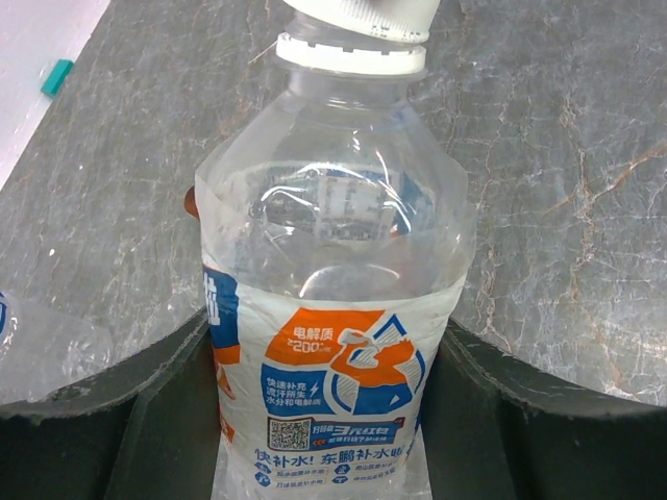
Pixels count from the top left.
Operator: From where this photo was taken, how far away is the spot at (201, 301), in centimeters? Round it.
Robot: 35 cm.
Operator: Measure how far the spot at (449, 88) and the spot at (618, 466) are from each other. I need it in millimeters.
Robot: 329 mm.
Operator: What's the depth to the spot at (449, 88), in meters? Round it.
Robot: 0.34 m.
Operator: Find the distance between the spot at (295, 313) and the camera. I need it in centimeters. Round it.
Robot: 9 cm.
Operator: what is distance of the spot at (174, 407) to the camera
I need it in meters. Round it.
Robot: 0.08 m.
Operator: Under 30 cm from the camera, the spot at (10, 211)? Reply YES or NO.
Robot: NO.
